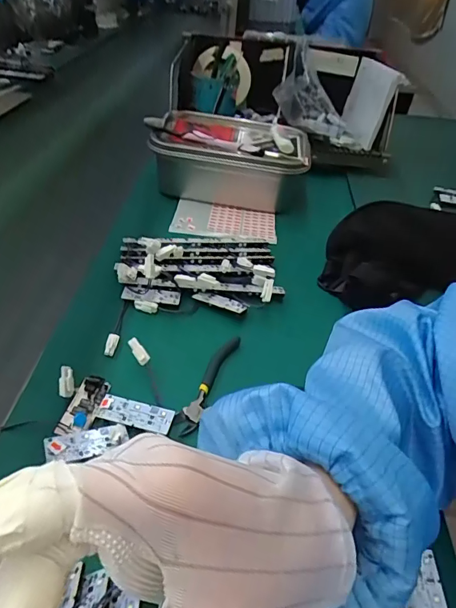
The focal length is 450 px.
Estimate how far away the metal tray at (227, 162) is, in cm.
72.6
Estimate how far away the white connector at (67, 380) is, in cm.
39.5
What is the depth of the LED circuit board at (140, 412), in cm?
39.2
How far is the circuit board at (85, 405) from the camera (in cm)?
39.1
